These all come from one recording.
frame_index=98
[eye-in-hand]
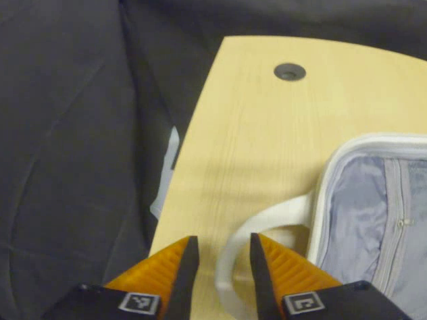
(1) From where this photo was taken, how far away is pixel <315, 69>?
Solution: 33.7 cm.
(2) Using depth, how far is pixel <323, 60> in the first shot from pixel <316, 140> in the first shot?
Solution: 22.7 cm.
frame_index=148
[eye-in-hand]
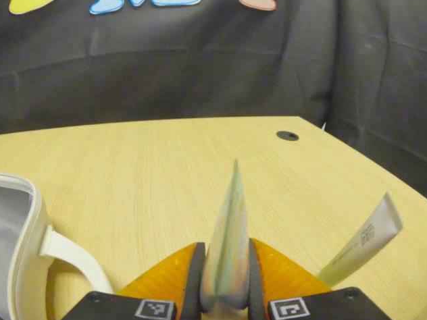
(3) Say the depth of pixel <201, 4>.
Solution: 55.5 cm.
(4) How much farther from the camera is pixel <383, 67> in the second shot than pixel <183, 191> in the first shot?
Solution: 33.5 cm.
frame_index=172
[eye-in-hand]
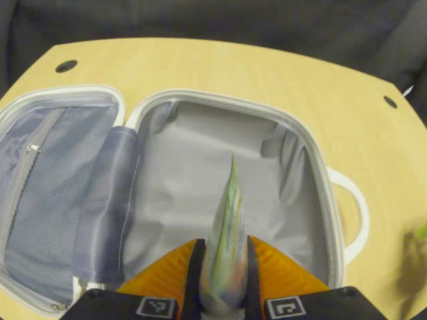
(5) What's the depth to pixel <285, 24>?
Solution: 60.1 cm.
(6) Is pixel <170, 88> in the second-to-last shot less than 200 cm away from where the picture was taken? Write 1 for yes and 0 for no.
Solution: 1
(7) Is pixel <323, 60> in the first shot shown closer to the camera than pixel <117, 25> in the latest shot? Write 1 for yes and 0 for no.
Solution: 1
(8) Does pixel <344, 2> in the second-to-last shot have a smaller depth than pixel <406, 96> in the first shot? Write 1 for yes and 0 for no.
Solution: 0
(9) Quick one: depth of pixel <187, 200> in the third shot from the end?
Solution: 26.4 cm.
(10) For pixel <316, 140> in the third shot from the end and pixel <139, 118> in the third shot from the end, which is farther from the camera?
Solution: Pixel <139, 118> in the third shot from the end.
